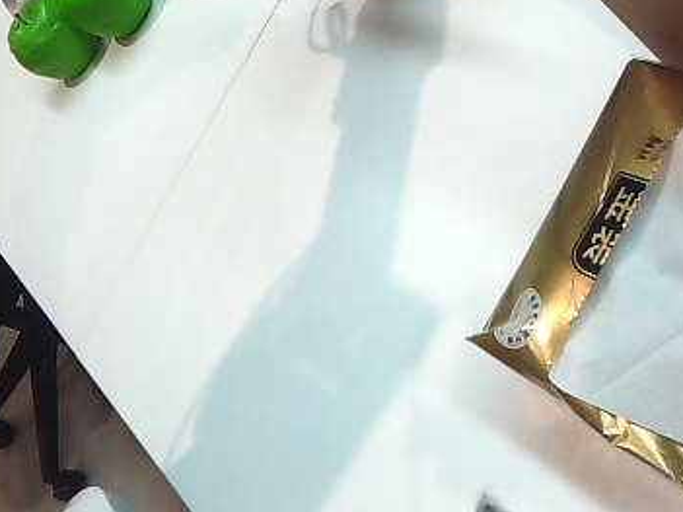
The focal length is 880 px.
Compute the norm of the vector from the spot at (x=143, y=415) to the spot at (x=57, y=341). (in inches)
67.6 inches
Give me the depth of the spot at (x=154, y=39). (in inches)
30.7 inches
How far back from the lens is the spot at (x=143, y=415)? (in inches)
23.1 inches
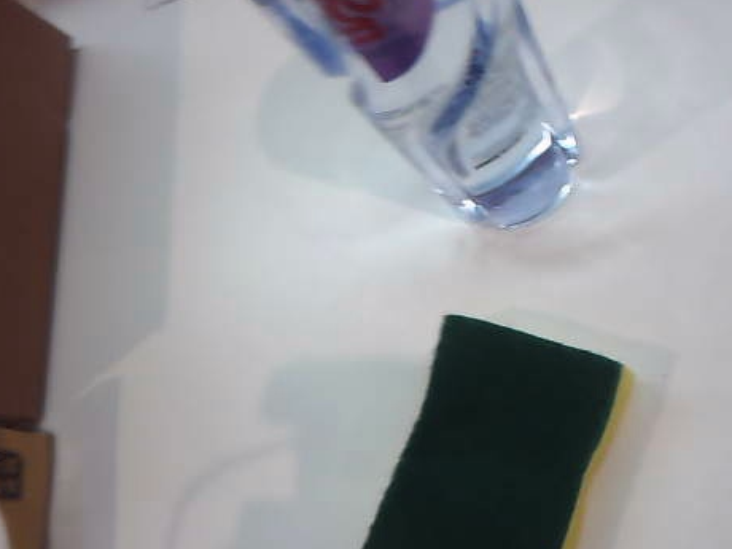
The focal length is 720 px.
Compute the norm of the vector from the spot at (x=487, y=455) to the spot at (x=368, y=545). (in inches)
2.2 inches
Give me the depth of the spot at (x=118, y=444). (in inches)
14.5 inches
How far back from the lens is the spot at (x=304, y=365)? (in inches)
13.1 inches
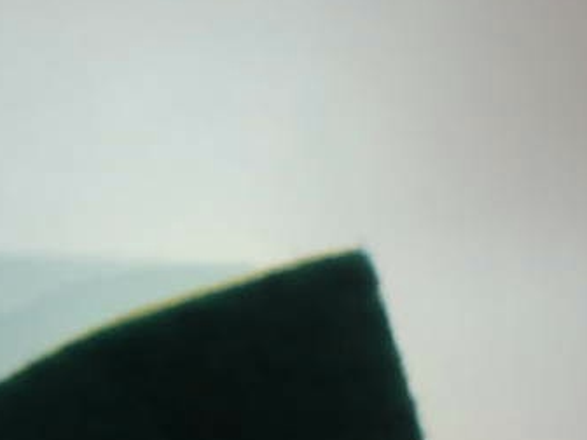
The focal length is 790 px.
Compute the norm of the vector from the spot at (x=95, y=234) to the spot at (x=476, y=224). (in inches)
2.8 inches
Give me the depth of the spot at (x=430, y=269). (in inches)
5.6 inches
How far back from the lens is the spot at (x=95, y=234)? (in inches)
4.6 inches
